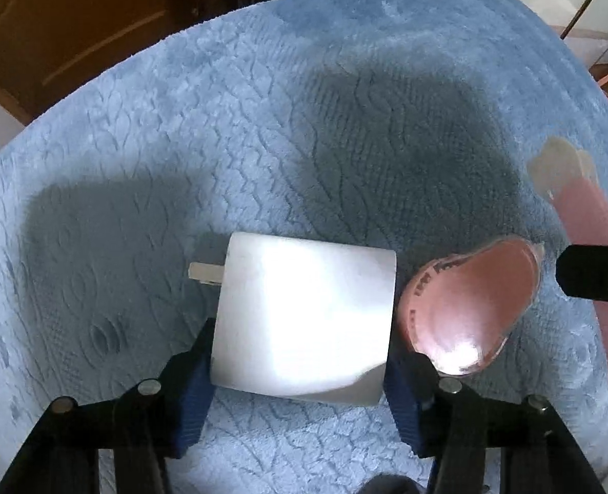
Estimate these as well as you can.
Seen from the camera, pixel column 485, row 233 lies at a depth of 130 mm.
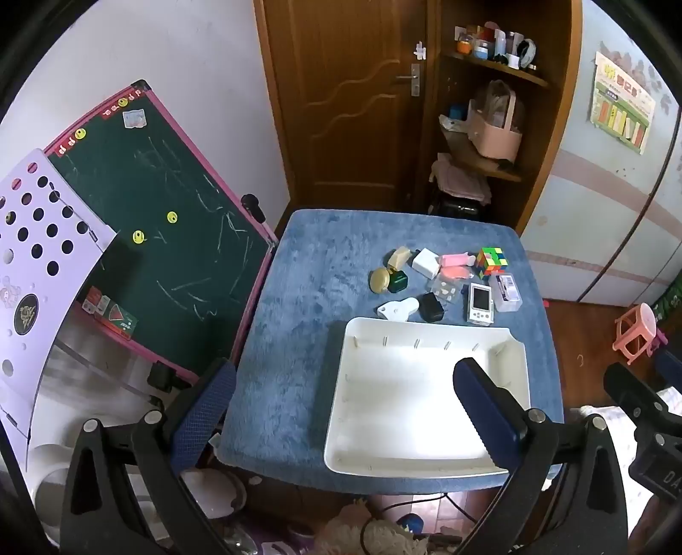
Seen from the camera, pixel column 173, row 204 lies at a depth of 501 mm.
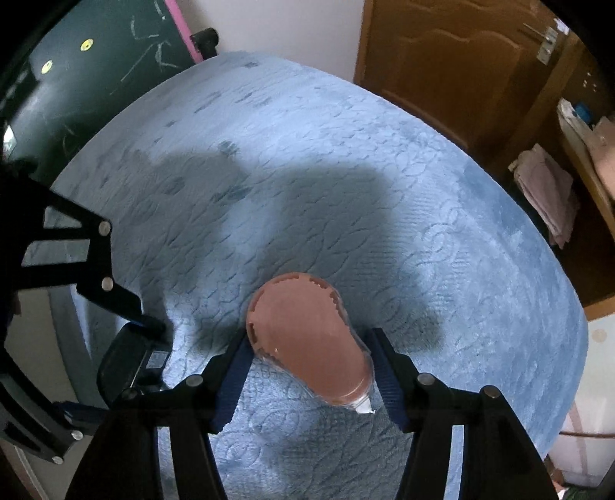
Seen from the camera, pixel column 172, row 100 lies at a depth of 200 mm.
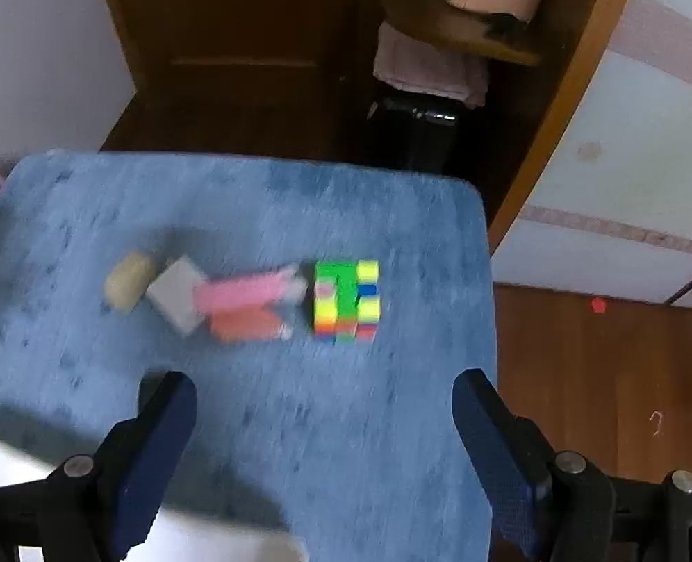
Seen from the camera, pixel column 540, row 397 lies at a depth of 1043 mm.
